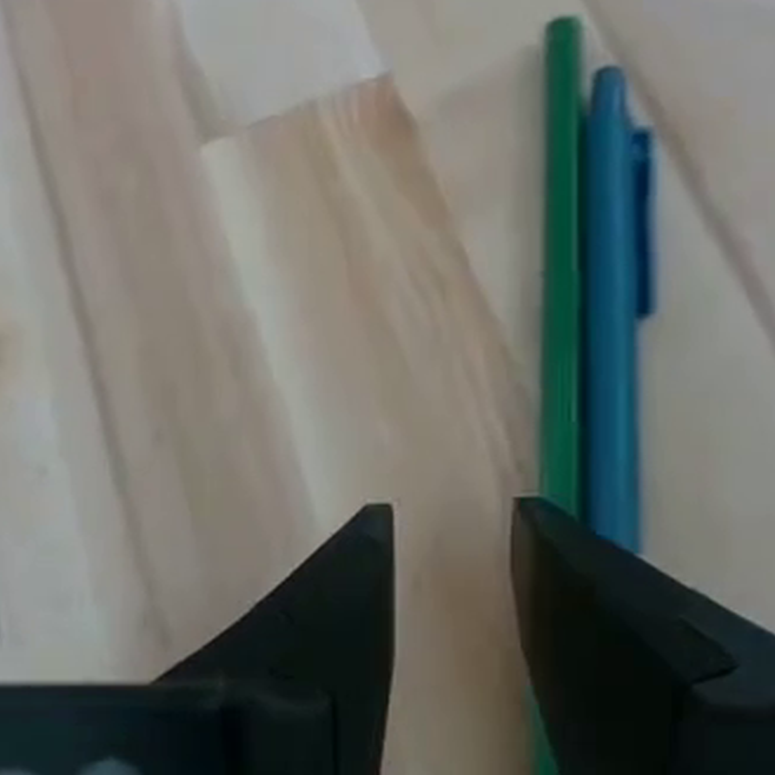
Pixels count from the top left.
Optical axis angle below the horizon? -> 72 deg.
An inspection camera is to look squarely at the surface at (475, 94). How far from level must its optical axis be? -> 90 deg.
